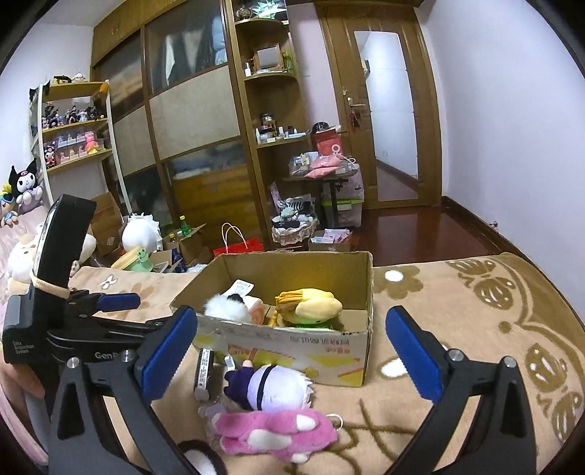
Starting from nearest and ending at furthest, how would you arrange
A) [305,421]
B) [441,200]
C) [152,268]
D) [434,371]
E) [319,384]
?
[434,371] < [305,421] < [319,384] < [152,268] < [441,200]

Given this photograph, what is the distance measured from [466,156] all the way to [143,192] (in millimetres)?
2592

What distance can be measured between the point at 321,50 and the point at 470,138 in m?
1.357

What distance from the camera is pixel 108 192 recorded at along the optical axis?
1.070 m

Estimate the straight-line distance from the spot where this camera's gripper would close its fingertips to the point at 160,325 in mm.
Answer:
95

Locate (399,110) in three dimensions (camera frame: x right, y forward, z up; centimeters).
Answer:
(90.5, 150.9, 111.1)

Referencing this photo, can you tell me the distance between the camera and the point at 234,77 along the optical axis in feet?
3.374

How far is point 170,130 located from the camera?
121.0 centimetres

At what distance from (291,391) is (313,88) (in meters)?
1.909

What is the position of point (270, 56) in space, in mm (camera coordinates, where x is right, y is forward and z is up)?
(-137, 1110, 1233)

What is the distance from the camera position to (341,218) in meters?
1.559

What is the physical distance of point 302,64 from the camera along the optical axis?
1.413 m

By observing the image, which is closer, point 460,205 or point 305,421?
point 305,421

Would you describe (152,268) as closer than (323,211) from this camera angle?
Yes

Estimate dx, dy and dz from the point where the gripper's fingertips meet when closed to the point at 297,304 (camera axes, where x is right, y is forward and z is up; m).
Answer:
(0.007, 0.149, -0.041)

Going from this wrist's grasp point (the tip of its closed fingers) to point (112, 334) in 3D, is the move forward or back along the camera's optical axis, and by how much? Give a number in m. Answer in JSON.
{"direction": "back", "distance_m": 0.033}

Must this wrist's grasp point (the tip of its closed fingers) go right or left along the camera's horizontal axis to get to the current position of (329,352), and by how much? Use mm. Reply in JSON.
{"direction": "right", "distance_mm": 36}

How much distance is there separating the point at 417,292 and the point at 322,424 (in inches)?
10.78

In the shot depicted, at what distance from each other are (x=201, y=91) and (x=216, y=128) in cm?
28.1

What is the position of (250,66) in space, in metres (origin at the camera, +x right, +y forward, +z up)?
(-0.249, 1.045, 1.066)

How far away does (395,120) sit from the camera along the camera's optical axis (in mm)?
1553

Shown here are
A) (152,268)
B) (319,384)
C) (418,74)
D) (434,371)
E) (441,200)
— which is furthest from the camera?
(441,200)

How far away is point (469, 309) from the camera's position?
266mm

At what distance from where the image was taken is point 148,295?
0.476 meters

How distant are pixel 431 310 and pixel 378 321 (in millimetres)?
90

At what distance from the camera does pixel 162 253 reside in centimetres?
101.7

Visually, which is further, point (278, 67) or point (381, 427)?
point (278, 67)
